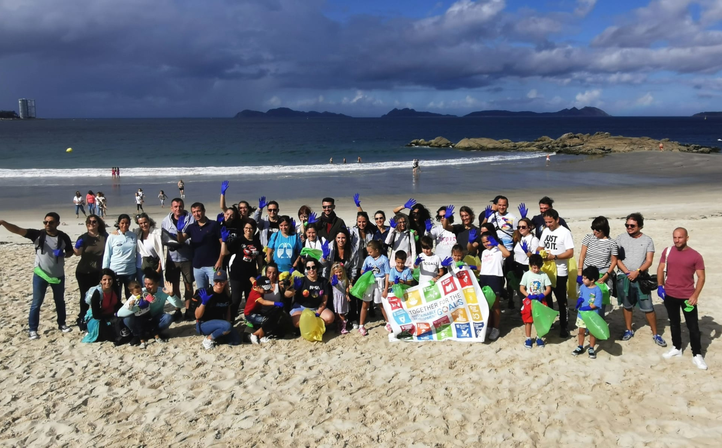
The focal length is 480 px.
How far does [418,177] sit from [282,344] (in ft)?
86.4

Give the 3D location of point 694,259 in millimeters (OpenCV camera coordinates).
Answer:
(3756, 405, 5441)

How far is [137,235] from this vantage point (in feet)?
23.5

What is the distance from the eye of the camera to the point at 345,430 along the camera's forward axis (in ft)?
15.5

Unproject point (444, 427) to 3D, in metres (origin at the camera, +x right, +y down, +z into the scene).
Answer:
(0.82, 2.00, 4.75)

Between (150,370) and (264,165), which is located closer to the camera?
(150,370)

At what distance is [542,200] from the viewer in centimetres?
673

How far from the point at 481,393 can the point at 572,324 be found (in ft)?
7.97

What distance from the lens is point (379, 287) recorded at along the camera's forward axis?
269 inches

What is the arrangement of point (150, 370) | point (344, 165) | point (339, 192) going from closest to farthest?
1. point (150, 370)
2. point (339, 192)
3. point (344, 165)

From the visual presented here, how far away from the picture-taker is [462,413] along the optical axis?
495cm

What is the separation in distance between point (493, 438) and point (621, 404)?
1523 mm

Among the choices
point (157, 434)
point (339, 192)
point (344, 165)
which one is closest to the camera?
point (157, 434)

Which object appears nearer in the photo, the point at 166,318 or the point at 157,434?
the point at 157,434

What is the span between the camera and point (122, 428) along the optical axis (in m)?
4.79

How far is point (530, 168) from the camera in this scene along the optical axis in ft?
120

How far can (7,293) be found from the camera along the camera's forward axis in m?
8.62

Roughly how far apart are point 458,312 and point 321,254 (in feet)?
6.88

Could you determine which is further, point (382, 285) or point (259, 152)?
point (259, 152)

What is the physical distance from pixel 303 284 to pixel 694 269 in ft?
15.7

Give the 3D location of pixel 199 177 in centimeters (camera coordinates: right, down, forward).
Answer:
(-1100, -318, 3294)

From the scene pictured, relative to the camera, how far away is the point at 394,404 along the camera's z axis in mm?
5129

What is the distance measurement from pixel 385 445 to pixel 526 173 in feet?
103
